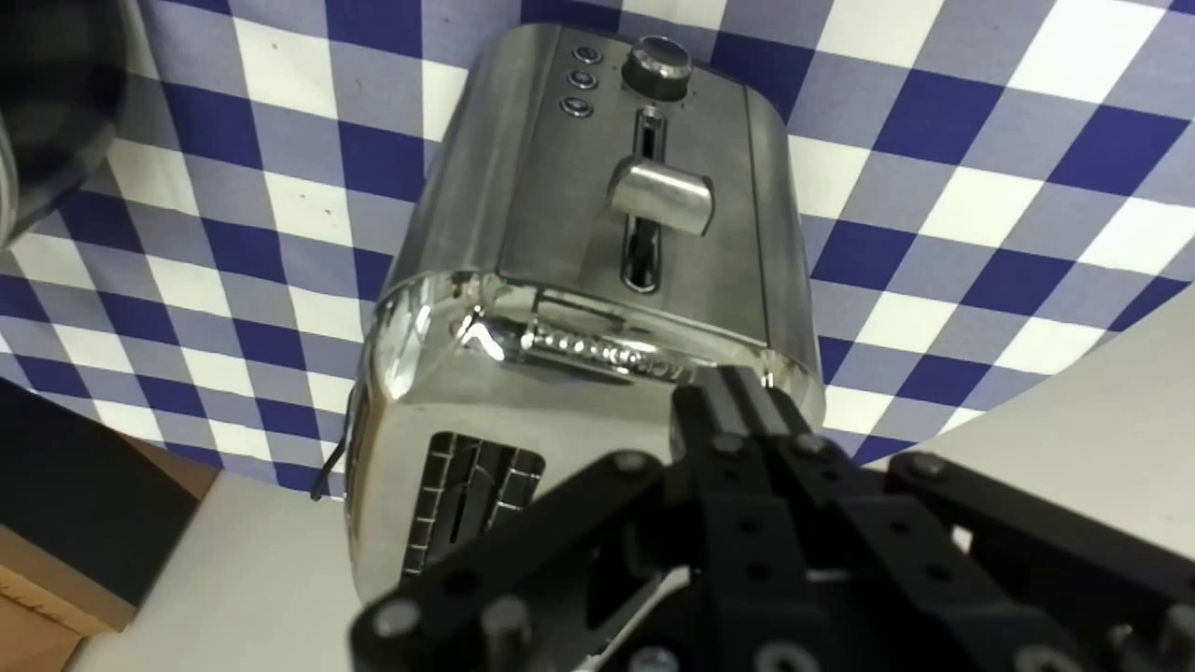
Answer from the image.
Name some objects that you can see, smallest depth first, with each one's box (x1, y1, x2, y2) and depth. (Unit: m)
1. silver metal toaster: [345, 24, 824, 601]; 0.209 m
2. dark glossy pot: [0, 0, 128, 246]; 0.284 m
3. blue checkered tablecloth: [0, 0, 1195, 489]; 0.342 m

